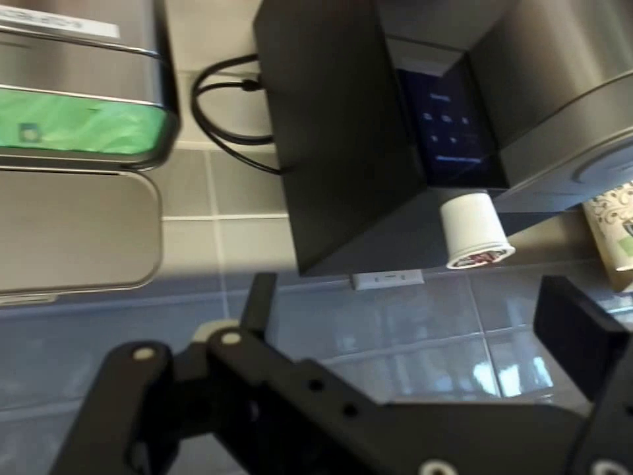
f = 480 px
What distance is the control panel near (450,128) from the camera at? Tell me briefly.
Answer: The control panel near (450,128) sits about 34.7 centimetres away.
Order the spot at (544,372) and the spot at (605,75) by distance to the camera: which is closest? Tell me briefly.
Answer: The spot at (605,75) sits closer.
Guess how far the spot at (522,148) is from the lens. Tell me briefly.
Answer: Roughly 35.1 centimetres from the viewpoint.
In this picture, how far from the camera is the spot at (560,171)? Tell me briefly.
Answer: 35.1 centimetres or so.
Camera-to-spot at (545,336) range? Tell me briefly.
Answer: Its depth is about 15.4 centimetres.
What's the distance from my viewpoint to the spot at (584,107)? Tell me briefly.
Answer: It's about 32.1 centimetres away.
